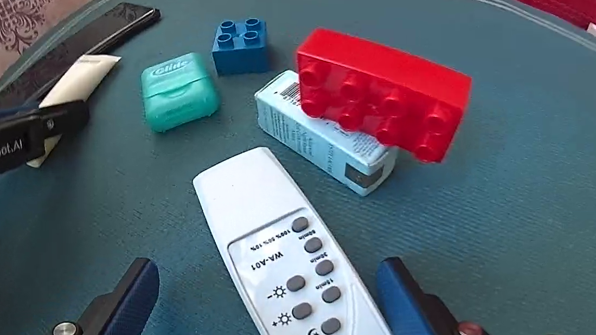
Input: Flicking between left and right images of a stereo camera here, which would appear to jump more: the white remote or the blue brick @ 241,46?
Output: The white remote
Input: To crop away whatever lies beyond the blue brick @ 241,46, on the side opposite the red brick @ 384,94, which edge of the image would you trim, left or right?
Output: Left
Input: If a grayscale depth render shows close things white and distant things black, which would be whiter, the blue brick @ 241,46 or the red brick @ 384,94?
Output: The red brick
